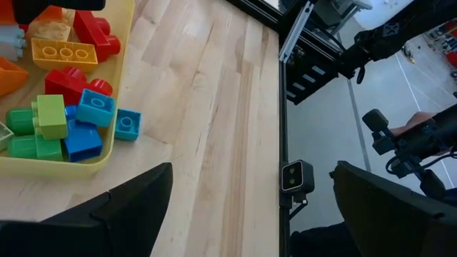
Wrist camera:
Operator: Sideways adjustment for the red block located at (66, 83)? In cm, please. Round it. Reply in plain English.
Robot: The arm's lateral step to align the jaws with the red block located at (66, 83) is 19cm left.
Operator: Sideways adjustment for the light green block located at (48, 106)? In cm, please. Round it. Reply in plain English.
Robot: The arm's lateral step to align the jaws with the light green block located at (48, 106) is 18cm left.
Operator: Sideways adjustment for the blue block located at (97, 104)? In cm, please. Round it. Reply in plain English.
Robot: The arm's lateral step to align the jaws with the blue block located at (97, 104) is 16cm left.
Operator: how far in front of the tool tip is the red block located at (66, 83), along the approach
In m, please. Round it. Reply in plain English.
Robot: The forward distance from the fingertips along the tool axis to the red block located at (66, 83) is 0.16m.
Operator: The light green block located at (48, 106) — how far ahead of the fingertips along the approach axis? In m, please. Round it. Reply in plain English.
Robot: The axial distance from the jaws to the light green block located at (48, 106) is 0.10m.
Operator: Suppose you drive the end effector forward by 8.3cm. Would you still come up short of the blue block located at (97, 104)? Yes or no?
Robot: yes
